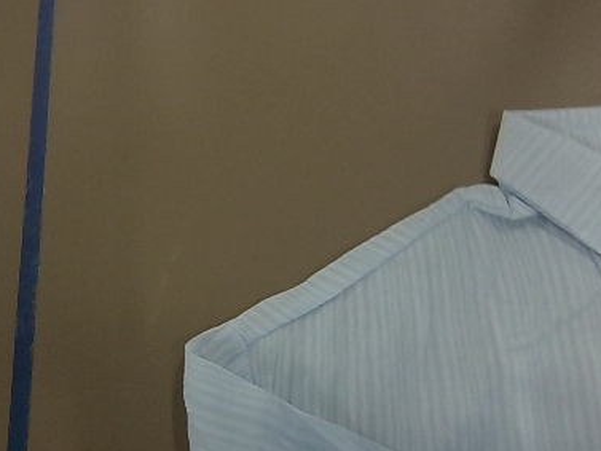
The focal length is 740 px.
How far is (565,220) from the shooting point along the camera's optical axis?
0.392 meters

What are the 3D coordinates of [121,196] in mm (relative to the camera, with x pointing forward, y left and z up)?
(397, 97, 16)

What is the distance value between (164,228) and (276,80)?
108mm

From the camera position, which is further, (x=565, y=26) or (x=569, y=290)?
(x=565, y=26)

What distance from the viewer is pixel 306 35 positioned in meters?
0.436

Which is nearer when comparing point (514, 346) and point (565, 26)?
point (514, 346)

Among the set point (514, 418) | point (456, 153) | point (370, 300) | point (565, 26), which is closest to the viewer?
point (514, 418)

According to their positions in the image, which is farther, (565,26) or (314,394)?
(565,26)

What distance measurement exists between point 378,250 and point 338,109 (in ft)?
0.284

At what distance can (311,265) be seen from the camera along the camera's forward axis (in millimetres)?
384

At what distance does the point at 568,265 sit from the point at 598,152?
0.220 ft

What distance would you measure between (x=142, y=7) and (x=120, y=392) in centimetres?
23.1

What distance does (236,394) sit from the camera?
0.347 m

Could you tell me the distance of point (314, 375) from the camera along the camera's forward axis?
0.360 metres

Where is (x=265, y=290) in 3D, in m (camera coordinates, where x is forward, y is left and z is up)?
(0.378, 0.018, -0.033)

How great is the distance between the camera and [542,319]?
371mm

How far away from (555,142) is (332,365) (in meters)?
0.171

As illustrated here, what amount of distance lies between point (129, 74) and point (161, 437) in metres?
0.207

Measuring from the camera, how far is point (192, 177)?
0.402 meters

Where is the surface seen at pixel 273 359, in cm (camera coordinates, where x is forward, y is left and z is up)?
(36.3, 1.3, -6.6)

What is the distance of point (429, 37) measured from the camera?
43.5cm

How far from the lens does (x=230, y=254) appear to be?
15.17 inches

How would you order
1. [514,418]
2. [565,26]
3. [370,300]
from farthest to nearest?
1. [565,26]
2. [370,300]
3. [514,418]
